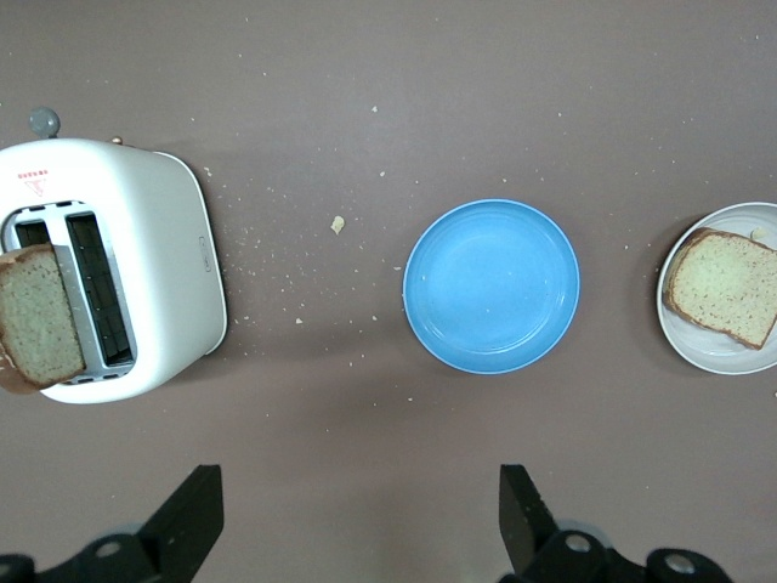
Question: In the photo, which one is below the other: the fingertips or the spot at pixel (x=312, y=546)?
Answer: The spot at pixel (x=312, y=546)

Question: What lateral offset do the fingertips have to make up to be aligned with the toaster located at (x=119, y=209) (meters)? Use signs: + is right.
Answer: -0.210

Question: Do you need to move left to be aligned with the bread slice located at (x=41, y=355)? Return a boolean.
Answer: True

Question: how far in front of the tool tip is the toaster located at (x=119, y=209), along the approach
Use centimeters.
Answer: 22.2

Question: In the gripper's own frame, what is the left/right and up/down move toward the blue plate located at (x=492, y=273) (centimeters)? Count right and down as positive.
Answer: [12.5, -5.5]

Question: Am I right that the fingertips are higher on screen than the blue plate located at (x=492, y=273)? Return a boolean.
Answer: False

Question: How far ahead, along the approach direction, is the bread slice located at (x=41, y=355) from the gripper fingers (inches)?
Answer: 7.5

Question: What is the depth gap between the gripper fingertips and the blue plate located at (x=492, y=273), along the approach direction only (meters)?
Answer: 0.386

